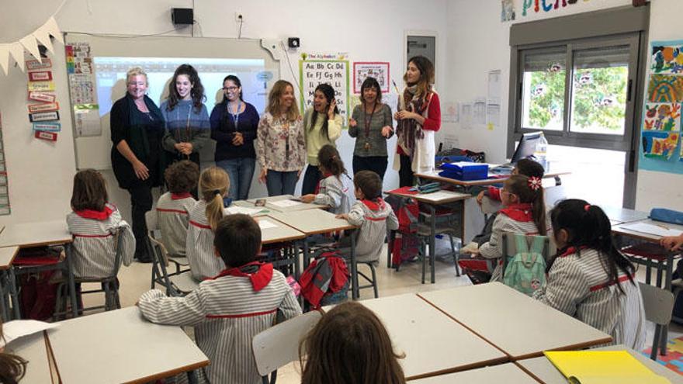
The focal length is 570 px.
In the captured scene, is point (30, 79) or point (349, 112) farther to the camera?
point (349, 112)

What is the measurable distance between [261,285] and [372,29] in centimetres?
507

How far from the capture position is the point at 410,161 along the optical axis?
213 inches

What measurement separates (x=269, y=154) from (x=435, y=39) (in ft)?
9.80

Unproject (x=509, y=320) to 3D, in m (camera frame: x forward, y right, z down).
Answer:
(2.14, 0.63, 0.48)

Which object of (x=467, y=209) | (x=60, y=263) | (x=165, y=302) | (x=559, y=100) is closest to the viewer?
(x=165, y=302)

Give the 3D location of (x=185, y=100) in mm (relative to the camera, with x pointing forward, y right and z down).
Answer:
(5559, -1519, -889)

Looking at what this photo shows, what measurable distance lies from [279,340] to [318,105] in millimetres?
3704

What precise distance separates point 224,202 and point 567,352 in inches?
121

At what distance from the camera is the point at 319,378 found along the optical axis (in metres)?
1.25

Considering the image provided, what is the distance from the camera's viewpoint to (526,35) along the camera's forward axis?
5.99 m

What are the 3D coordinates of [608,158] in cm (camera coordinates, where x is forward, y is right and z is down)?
(543, 253, -32)

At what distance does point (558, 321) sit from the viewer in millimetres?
2131

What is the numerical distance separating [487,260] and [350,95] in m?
3.64

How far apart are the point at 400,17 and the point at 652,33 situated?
114 inches

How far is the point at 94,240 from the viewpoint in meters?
3.49

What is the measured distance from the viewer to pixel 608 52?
209 inches

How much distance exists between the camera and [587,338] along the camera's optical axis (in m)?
1.98

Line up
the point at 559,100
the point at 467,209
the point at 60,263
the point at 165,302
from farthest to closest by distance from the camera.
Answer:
the point at 559,100
the point at 467,209
the point at 60,263
the point at 165,302

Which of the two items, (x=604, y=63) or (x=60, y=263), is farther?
(x=604, y=63)

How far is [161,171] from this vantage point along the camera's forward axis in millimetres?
5434

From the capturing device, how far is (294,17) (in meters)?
6.20

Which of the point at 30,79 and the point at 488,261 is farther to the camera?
the point at 30,79
